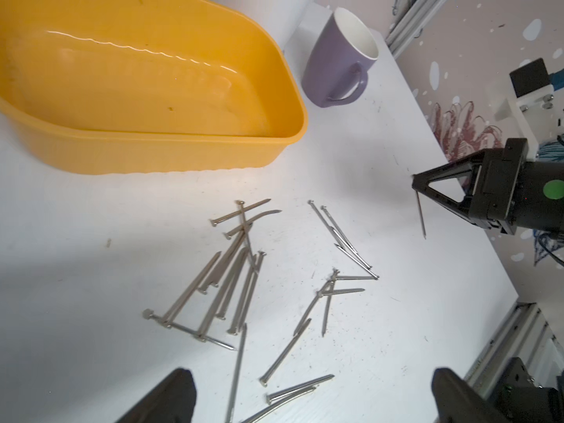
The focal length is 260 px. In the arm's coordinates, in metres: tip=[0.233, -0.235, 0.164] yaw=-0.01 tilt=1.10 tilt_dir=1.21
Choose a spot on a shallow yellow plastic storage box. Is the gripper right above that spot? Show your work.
Shallow yellow plastic storage box: pixel (125, 85)
Where the gripper would land: (206, 386)
Offset right in the image: about -0.126 m
Offset up in the image: about 0.238 m
Image right, in the arm's axes = (cos(yaw), sin(yaw)) = (cos(-0.01), sin(-0.01)) = (1.000, -0.010)
Image up, in the arm's axes = (-sin(yaw), cos(yaw)) = (0.010, 1.000)
Move = offset right * image right + offset up * image up = -0.126 * (1.000, -0.010) + 0.238 * (0.010, 1.000) = (-0.124, 0.239) m
Goal = tip + move = (0.233, -0.235) + (-0.124, 0.239) = (0.109, 0.004) m
Length of the move = sqrt((-0.124)^2 + 0.239^2) = 0.269 m
Lined up (within 0.02 m)? 0.269 >= 0.02, so no
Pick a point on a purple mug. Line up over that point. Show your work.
Purple mug: pixel (344, 54)
Where the gripper would land: (206, 386)
Offset right in the image: about 0.081 m
Offset up in the image: about 0.360 m
Image right, in the arm's axes = (cos(yaw), sin(yaw)) = (cos(-0.01), sin(-0.01)) = (1.000, -0.010)
Image up, in the arm's axes = (-sin(yaw), cos(yaw)) = (0.010, 1.000)
Move = offset right * image right + offset up * image up = 0.081 * (1.000, -0.010) + 0.360 * (0.010, 1.000) = (0.085, 0.359) m
Goal = tip + move = (0.233, -0.235) + (0.085, 0.359) = (0.318, 0.124) m
Length of the move = sqrt(0.085^2 + 0.359^2) = 0.369 m
Lined up to begin with (within 0.02 m)? 0.369 >= 0.02, so no
